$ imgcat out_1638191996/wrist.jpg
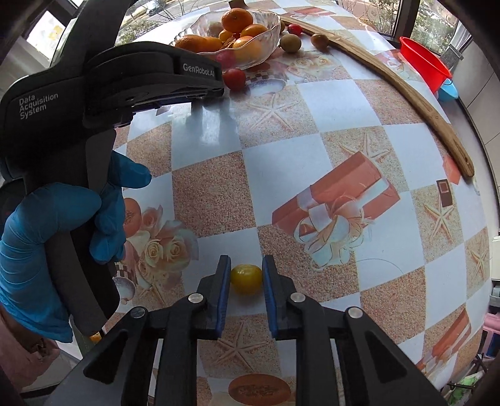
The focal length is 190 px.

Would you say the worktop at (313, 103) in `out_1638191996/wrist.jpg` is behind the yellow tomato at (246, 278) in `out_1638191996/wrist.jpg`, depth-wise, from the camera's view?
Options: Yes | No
Yes
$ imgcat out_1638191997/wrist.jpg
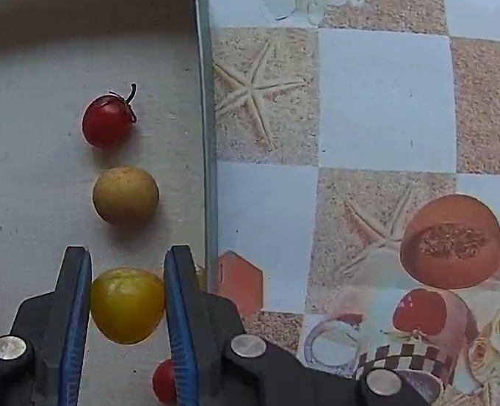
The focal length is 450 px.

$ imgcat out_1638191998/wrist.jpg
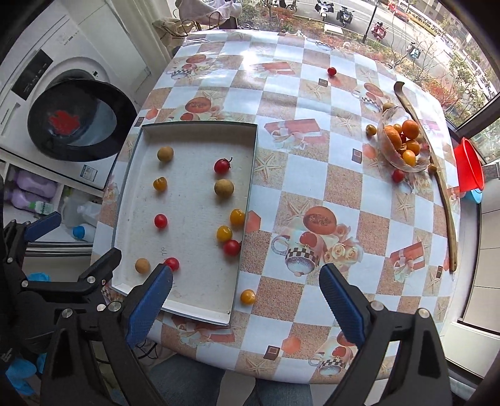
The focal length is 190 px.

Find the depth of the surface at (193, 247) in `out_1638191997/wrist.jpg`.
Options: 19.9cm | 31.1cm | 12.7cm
19.9cm
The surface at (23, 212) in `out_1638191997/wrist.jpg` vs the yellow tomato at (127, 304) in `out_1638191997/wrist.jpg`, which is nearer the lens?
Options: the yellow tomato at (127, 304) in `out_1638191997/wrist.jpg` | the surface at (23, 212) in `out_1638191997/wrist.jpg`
the yellow tomato at (127, 304) in `out_1638191997/wrist.jpg`
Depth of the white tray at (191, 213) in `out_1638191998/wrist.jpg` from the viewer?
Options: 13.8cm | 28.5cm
28.5cm
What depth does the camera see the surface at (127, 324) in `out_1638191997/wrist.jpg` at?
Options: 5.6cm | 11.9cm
11.9cm
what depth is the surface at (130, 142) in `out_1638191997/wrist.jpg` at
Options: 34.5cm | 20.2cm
20.2cm
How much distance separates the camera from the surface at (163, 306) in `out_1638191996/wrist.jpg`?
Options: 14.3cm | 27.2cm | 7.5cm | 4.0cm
14.3cm
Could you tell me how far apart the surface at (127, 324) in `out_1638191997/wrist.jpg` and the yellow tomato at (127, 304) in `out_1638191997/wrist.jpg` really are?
0.6cm.
